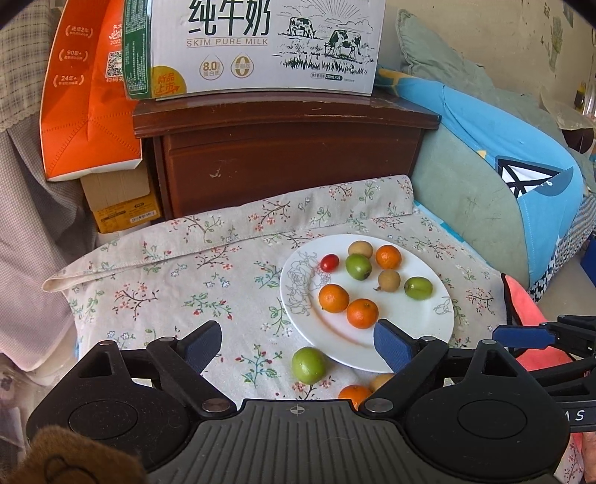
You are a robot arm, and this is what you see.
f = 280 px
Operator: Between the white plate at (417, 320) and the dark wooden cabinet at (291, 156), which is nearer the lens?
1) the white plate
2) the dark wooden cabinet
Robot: 1
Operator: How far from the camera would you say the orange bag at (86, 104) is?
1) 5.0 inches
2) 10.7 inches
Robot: 2
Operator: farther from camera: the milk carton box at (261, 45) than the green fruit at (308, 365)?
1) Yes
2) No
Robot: 1
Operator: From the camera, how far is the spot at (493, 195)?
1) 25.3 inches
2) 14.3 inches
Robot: 2
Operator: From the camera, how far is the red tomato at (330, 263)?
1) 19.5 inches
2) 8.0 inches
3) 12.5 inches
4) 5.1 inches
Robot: 3
